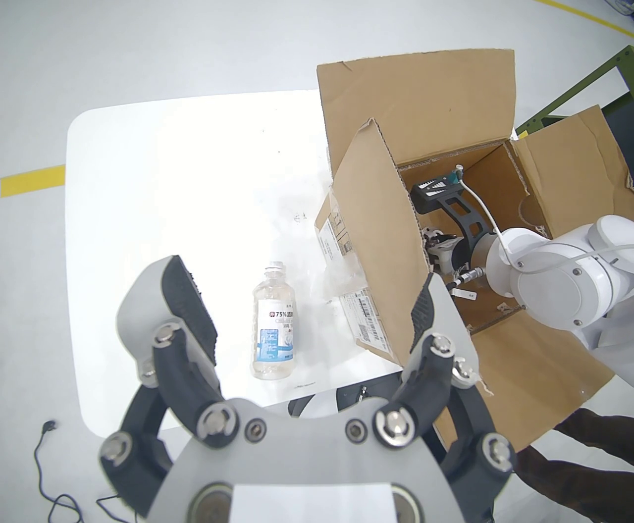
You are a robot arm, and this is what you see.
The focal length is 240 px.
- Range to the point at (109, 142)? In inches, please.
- Estimated at 16.5 in.
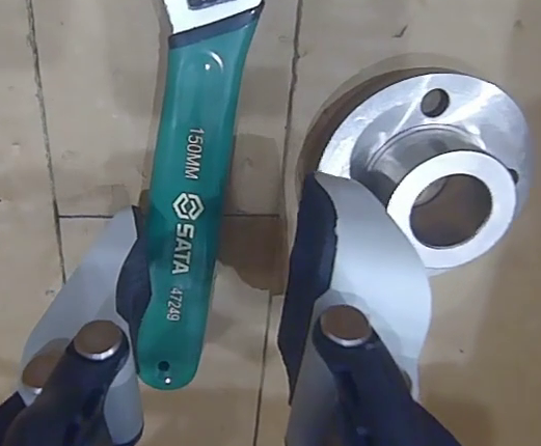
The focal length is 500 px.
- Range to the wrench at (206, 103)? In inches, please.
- Estimated at 4.6 in.
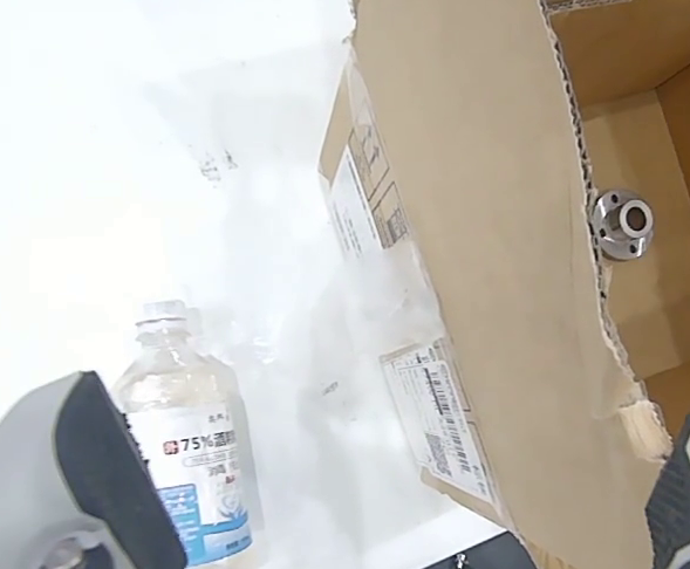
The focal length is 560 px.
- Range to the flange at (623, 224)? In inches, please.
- Estimated at 16.8 in.
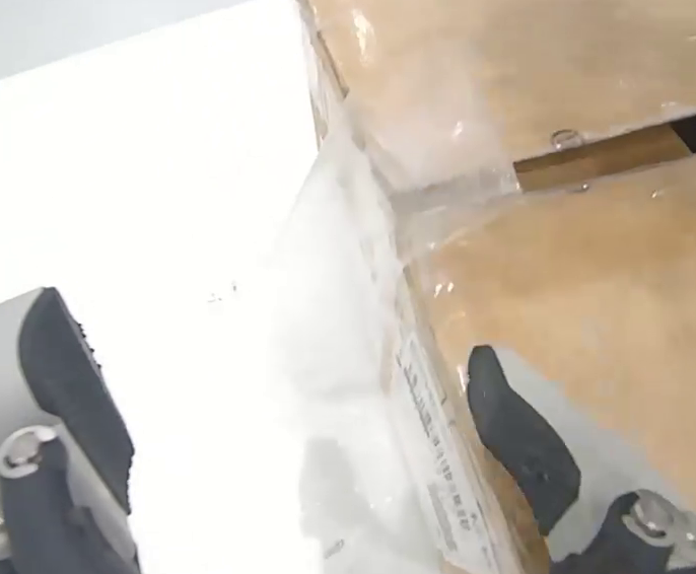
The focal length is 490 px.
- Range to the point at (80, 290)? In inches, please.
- Estimated at 12.7 in.
